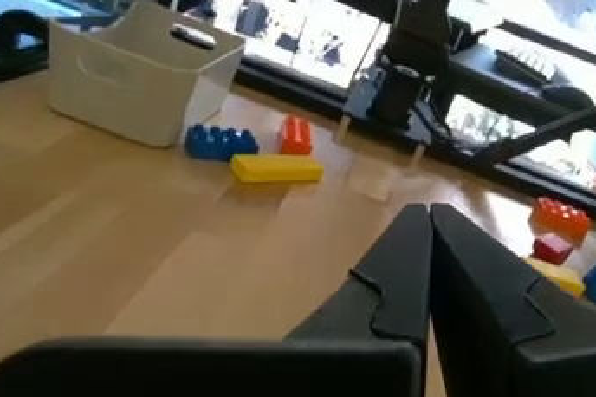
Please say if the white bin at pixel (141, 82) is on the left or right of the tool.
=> Left.
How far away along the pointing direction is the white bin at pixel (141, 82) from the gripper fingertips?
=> 37.4 centimeters.
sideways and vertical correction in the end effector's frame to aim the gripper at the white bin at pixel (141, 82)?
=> Left 21.1 centimeters / down 6.5 centimeters.
